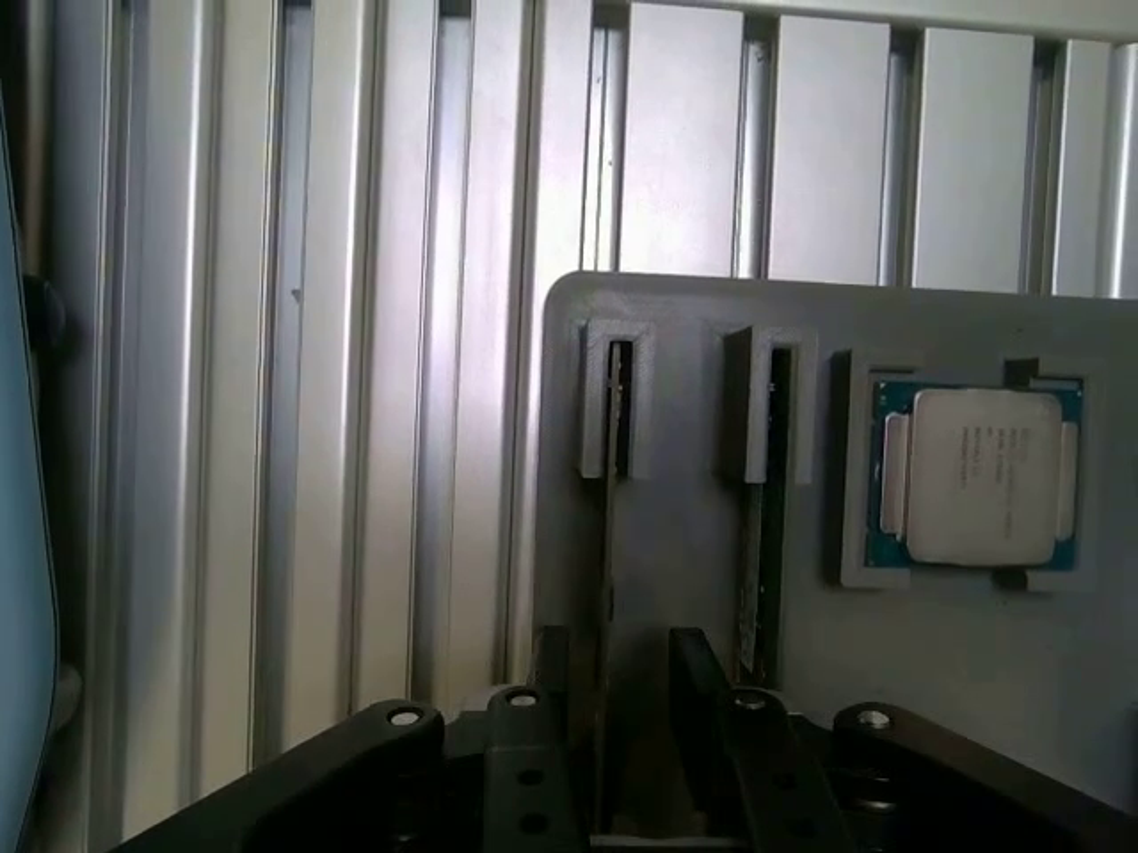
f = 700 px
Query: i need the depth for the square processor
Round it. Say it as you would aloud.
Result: Seventeen centimetres
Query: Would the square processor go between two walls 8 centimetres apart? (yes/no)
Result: Yes
